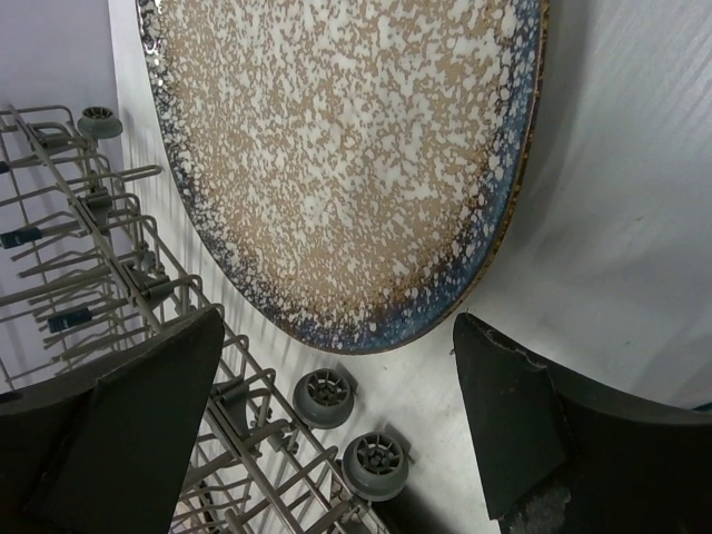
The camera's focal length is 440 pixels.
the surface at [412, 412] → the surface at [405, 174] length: 126 millimeters
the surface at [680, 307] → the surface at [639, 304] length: 10 millimeters
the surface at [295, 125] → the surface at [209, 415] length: 151 millimeters
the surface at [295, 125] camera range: 213 millimeters
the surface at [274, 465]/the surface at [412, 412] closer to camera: The surface at [412, 412]
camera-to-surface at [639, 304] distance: 130 millimeters
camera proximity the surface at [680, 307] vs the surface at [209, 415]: The surface at [680, 307]
